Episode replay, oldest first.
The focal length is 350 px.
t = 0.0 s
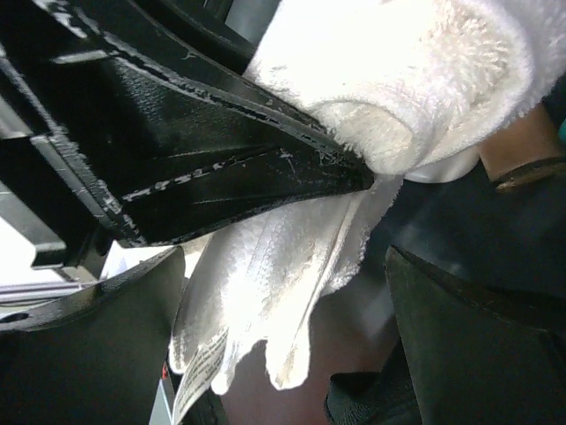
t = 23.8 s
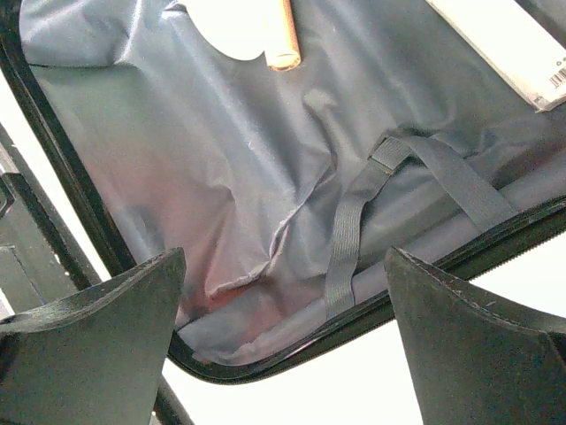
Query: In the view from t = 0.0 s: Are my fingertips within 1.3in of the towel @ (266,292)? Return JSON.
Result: {"value": true}
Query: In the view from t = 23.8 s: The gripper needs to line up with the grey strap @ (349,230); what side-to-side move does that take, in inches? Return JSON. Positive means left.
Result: {"left_in": -2.1}
